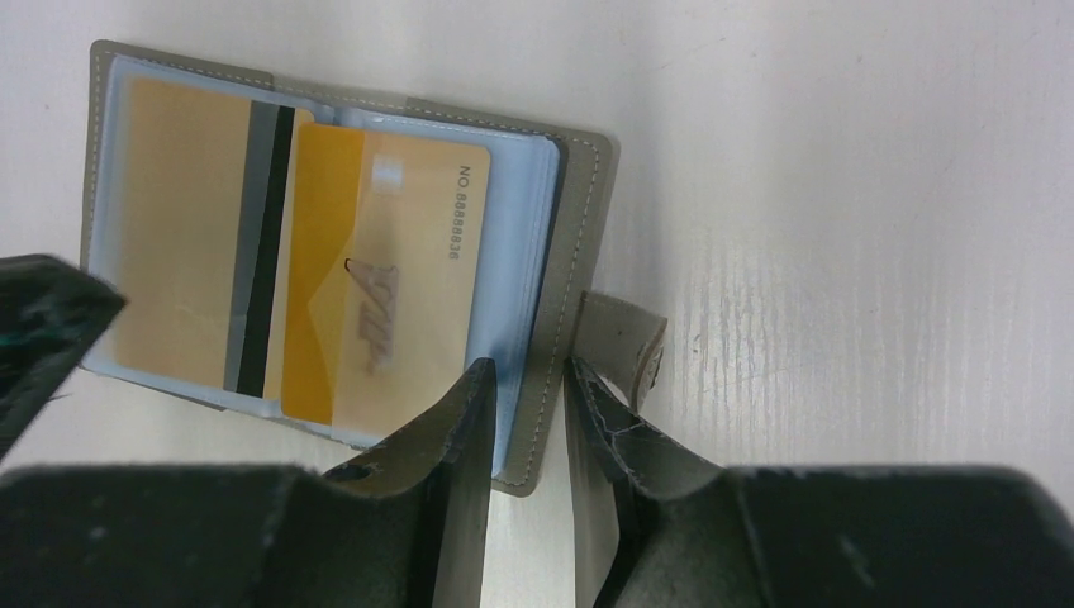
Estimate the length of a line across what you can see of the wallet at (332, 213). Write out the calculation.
Physical span: about 10.1 cm
Endpoints: (290, 425), (357, 89)
Apparent span = sqrt((357 - 290)^2 + (425 - 89)^2) = 343 px
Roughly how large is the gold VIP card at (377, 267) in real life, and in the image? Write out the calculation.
Physical span: about 8.4 cm
Endpoints: (357, 431), (395, 134)
Apparent span = sqrt((395 - 357)^2 + (431 - 134)^2) = 299 px
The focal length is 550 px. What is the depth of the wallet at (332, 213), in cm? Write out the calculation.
Depth = focal length * physical span / apparent span = 550 * 10.1 / 343 = 16.2 cm
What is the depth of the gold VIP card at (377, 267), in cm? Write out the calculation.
Depth = focal length * physical span / apparent span = 550 * 8.4 / 299 = 15.5 cm
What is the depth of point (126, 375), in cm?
16.7
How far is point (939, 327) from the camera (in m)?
0.137
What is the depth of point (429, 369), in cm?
15.1
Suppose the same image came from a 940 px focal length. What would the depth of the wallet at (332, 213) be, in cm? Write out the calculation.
Depth = focal length * physical span / apparent span = 940 * 10.1 / 343 = 27.7 cm
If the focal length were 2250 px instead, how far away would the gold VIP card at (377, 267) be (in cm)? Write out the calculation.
Depth = focal length * physical span / apparent span = 2250 * 8.4 / 299 = 63.2 cm
